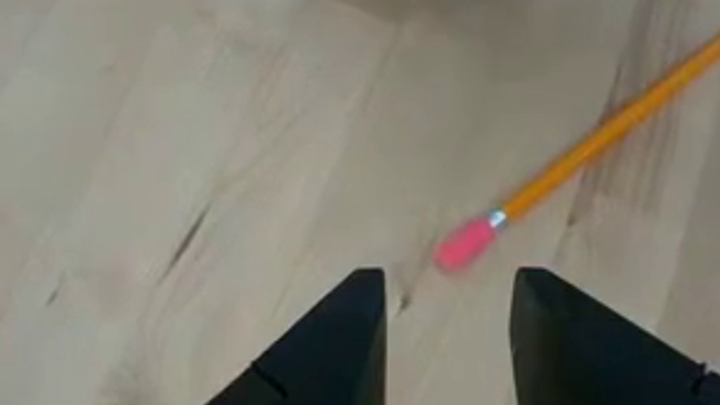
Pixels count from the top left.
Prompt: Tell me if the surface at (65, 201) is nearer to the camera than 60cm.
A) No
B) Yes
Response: B) Yes

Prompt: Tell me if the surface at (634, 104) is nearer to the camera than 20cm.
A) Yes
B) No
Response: B) No

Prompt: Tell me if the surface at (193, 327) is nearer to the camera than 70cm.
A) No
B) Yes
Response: B) Yes

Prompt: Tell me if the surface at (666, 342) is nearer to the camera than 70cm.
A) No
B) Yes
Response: B) Yes

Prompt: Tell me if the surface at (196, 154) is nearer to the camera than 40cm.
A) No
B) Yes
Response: B) Yes

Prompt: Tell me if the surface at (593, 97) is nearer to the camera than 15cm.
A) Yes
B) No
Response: B) No

